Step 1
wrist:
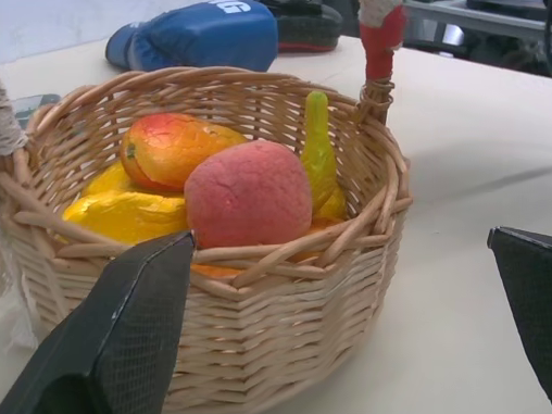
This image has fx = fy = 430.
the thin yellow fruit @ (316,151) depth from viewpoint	24.7 centimetres
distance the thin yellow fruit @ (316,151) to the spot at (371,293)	8.8 centimetres
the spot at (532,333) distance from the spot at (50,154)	23.2 centimetres
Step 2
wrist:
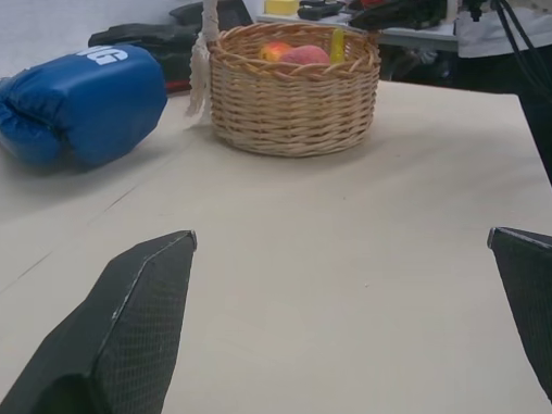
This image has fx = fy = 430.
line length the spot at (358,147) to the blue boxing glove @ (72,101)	29.3 centimetres
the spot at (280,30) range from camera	55.2 centimetres
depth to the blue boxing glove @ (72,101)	39.0 centimetres
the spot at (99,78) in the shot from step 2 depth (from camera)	40.4 centimetres
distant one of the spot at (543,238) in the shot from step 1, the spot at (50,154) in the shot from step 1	The spot at (50,154) in the shot from step 1
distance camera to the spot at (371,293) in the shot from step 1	20.3 centimetres
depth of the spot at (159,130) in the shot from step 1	25.1 centimetres
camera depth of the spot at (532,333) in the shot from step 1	8.2 centimetres
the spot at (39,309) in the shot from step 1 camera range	18.0 centimetres
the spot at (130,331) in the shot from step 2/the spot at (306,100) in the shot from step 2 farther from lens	The spot at (306,100) in the shot from step 2
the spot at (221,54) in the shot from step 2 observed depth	44.7 centimetres
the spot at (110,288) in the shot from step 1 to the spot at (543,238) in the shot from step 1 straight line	8.2 centimetres
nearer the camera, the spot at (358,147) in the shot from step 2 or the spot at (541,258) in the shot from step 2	The spot at (541,258) in the shot from step 2
